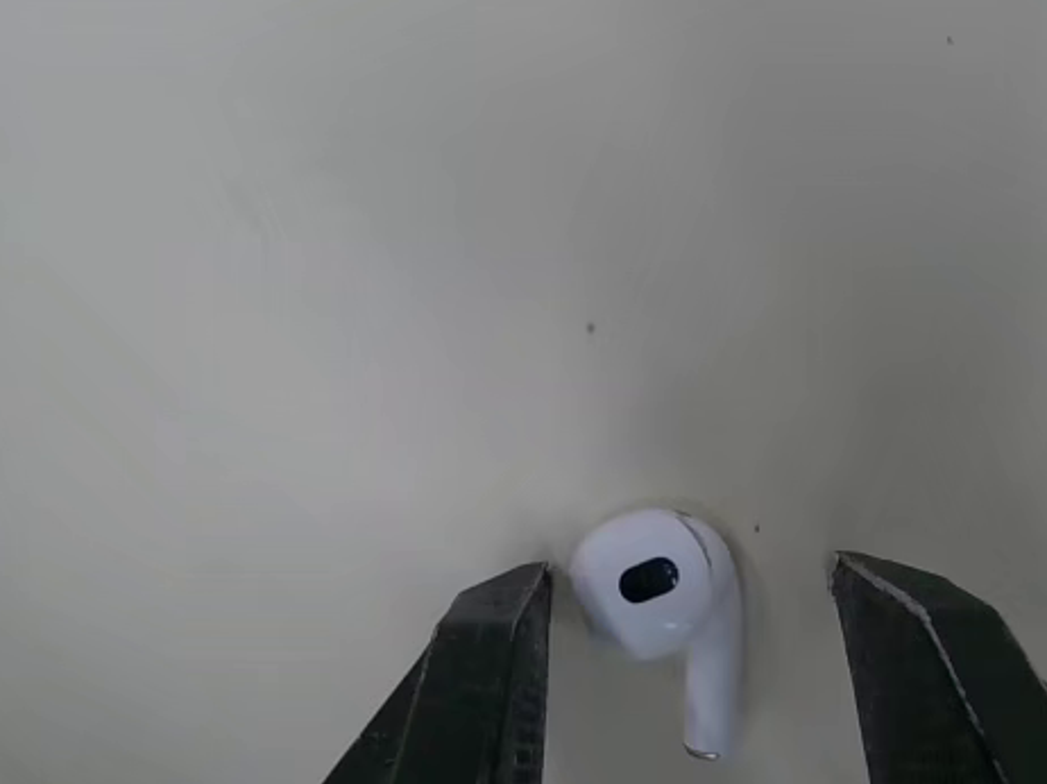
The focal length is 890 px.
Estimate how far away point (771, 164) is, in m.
0.091
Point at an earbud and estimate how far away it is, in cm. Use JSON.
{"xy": [653, 574], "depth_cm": 9.6}
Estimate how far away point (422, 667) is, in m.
0.073
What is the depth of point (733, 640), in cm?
10.2
